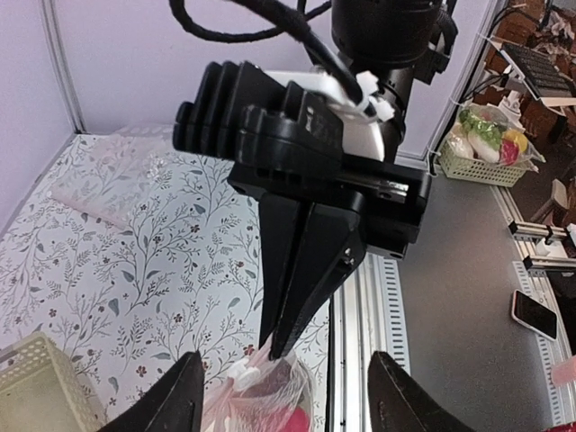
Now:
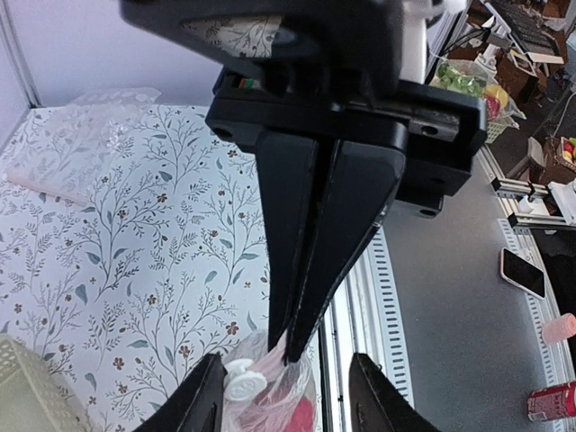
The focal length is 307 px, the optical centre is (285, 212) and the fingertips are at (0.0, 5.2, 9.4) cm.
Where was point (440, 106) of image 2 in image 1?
[393, 178]
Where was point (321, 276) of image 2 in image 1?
[298, 295]
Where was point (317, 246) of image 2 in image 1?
[295, 274]
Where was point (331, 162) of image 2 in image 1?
[307, 217]
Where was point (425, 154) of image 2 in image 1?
[384, 212]
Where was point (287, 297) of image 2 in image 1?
[273, 308]
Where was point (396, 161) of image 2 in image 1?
[350, 219]
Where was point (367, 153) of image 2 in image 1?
[331, 213]
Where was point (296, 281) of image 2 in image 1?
[281, 298]
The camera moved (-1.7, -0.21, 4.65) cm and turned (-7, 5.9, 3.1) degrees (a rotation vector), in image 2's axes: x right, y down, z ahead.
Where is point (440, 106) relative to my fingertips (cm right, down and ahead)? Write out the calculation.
In image 1: (393, 178)
Lens distortion: too large to triangulate
Depth by eye ≈ 8.7 cm
Right of the camera ≈ 5.0 cm
Down from the camera ≈ -3.4 cm
Offset = (right, down, depth) - fingertips = (5.0, -3.4, 8.7) - (0.0, 5.2, 9.4) = (5.0, -8.6, -0.7) cm
Between the fingers? no
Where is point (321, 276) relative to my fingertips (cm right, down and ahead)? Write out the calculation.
In image 1: (298, 295)
Lens distortion: small
With the camera's turn undone = (298, 295) rotated by (7, -5.9, -3.1) degrees = (270, 256)
Disparity in x = 270 - 321 = -51 px
Pixels from centre = 270 - 285 = -15 px
Depth = (focal length * move right - pixels from centre * move ahead) / disparity = (307 * (-1.7) - (-15) * 4.65) / (-51) = (-521.9 - (-69.75)) / (-51) = -452.15 / (-51) = 8.9 cm
Right of the camera = (x - centre x) * depth / focal length = (321 - 285) * 8.9 / 307 = 1.0 cm
Down from the camera = (y - centre y) * depth / focal length = (276 - 212) * 8.9 / 307 = 1.9 cm
Offset = (right, down, depth) - fingertips = (1.0, 1.9, 8.9) - (0.0, 5.2, 9.4) = (1.0, -3.3, -0.5) cm
Between the fingers? no
